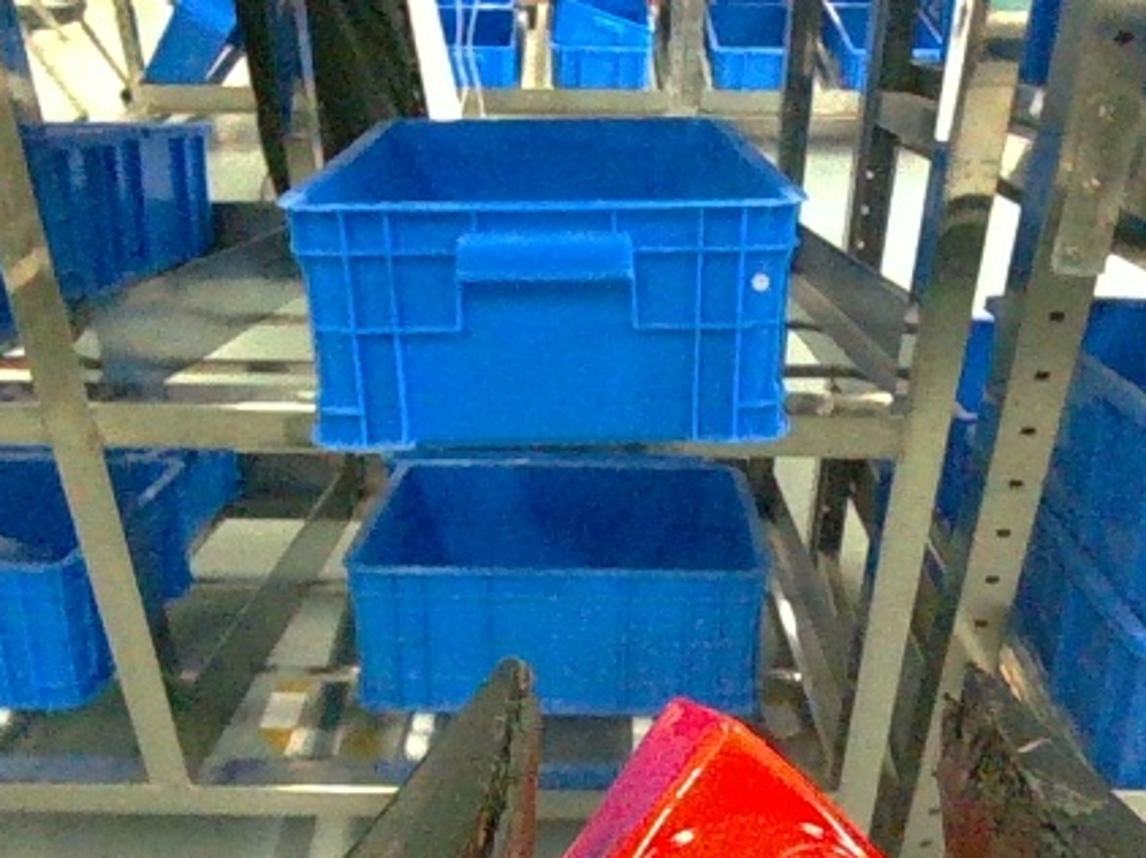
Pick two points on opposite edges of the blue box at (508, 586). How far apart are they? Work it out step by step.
Real span ≈ 40.7 cm
Opposite edges: (351, 586), (764, 586)
Span in pixels = 764 - 351 = 413 px
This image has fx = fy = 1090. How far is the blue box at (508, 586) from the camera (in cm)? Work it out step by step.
Depth = focal length * real span / span in pixels = 1090 * 40.7 / 413 = 107.4 cm
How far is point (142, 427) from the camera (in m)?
0.83
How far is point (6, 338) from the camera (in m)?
0.94
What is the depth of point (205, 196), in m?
1.45
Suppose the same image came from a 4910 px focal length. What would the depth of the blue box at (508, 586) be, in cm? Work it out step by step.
Depth = focal length * real span / span in pixels = 4910 * 40.7 / 413 = 483.9 cm
